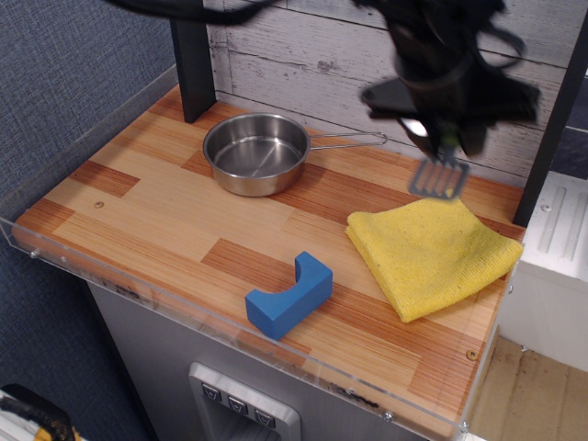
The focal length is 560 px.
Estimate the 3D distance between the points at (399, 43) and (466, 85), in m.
0.064
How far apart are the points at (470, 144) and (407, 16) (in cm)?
14.9
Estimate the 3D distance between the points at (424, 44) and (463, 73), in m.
0.059
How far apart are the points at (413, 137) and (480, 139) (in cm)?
4.2
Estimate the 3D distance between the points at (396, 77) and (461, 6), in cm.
9.9
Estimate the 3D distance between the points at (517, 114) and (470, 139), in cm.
3.2
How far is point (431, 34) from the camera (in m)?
0.258
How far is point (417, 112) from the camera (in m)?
0.351
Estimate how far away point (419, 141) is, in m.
0.372
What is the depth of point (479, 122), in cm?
33.5
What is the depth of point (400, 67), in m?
0.298
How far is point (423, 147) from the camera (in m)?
0.381
